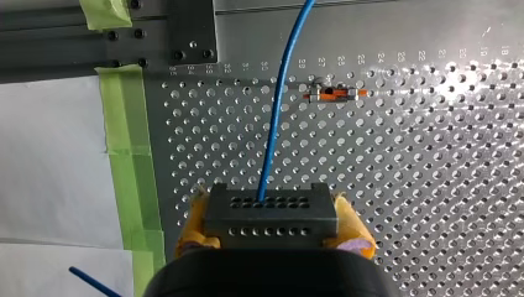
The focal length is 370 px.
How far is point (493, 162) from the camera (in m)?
0.395
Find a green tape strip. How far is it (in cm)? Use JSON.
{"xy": [106, 12], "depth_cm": 39.6}
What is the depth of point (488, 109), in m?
0.384
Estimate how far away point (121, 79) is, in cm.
41.1
